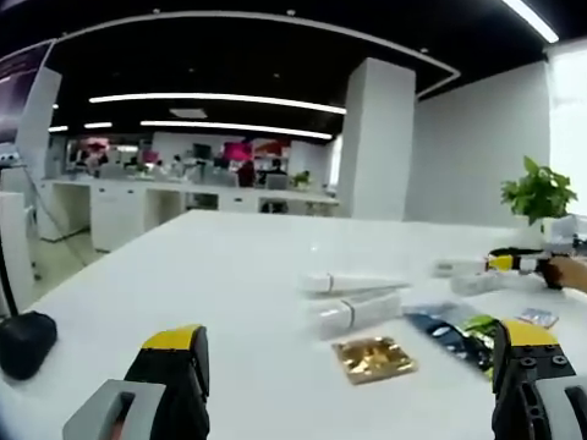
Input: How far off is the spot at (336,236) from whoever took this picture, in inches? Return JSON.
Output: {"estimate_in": 29.0}
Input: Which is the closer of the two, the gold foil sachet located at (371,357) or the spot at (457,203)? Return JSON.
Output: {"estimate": "gold foil sachet located at (371,357)"}
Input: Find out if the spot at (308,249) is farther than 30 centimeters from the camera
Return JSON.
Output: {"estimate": true}
